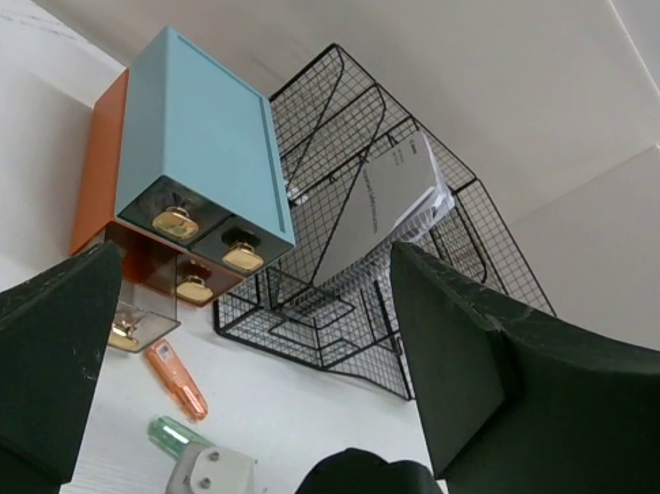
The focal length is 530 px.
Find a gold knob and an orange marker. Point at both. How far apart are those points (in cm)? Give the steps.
Gold knob: pixel (176, 222), depth ≈ 45.6 cm
Orange marker: pixel (163, 358), depth ≈ 50.0 cm
Offset in the image plane ≈ 13.2 cm
Depth offset = 50.0 - 45.6 = 4.4 cm
Total distance = sqrt(offset in the image plane^2 + depth offset^2) = sqrt(13.2^2 + 4.4^2) = 13.9 cm
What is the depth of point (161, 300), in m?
0.547
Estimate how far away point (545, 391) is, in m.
0.065
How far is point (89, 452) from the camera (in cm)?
41.2
